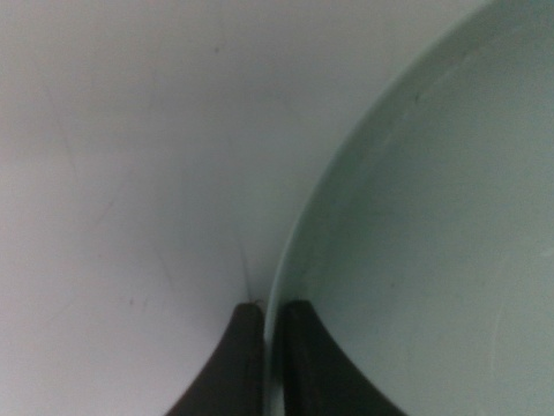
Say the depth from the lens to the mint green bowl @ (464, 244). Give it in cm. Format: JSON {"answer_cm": 11.7}
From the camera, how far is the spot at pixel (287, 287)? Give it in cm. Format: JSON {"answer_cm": 11.3}
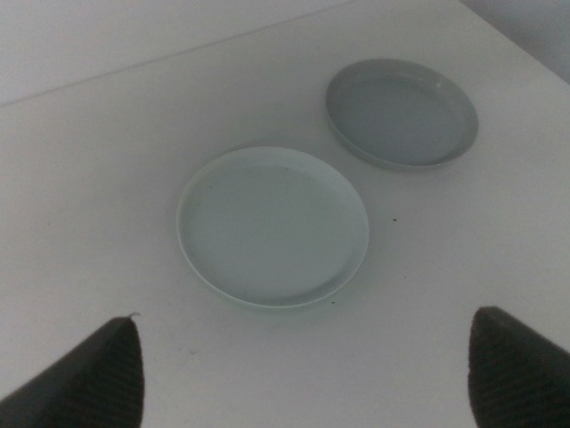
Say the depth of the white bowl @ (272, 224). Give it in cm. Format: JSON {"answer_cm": 53.7}
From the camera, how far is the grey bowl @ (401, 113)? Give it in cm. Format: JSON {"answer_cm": 65.6}
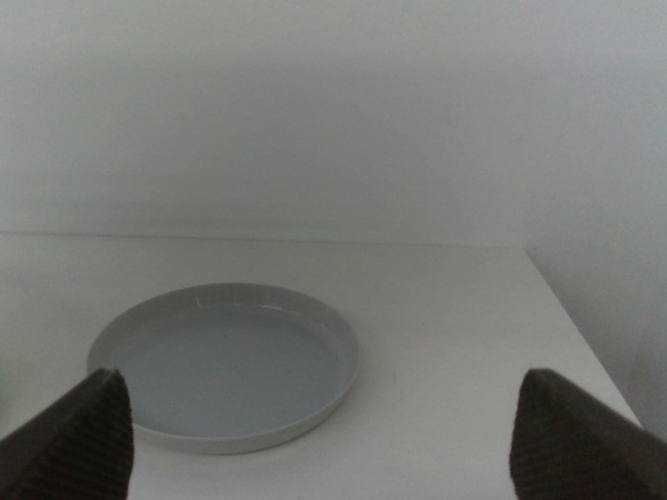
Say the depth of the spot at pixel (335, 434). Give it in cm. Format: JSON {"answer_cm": 38.7}
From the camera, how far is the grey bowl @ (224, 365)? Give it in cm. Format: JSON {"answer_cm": 44.2}
